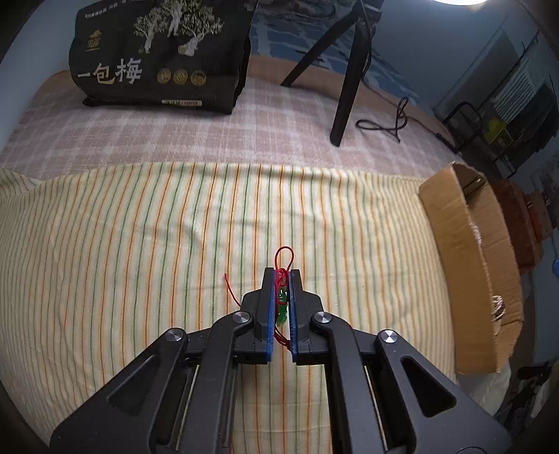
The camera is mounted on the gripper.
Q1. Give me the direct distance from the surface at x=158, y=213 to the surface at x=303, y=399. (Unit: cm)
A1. Around 17.4 centimetres.

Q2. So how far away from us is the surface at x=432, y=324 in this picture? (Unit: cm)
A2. 16.2 centimetres.

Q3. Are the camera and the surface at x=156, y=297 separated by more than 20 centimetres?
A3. no

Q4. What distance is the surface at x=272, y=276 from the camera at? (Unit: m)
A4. 0.111 metres from the camera.

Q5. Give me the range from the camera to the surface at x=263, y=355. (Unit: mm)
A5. Maybe 64 millimetres.

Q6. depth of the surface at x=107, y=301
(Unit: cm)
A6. I'd estimate 10.6 centimetres.

